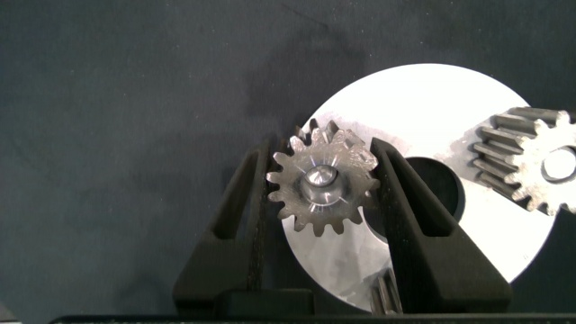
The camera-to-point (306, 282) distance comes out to 174 millimeters.
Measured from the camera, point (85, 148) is 170 millimeters away.
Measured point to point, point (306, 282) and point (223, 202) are 110 millimeters apart.
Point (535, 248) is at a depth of 152 millimeters.
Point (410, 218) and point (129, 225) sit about 168 millimeters from each other.
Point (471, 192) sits 146 millimeters from the camera.
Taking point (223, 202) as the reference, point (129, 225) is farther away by 92 millimeters.
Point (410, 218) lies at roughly 81 millimeters from the camera.
